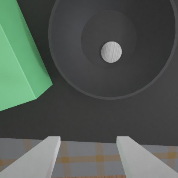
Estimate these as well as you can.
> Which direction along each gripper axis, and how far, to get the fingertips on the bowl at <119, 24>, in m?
0.036 meters right; 0.078 meters up; 0.107 meters forward
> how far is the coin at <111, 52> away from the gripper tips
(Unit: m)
0.119 meters
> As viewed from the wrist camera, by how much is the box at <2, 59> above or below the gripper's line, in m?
0.042 meters up
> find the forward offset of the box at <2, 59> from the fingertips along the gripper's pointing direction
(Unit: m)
0.057 meters
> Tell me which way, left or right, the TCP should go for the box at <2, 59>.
left
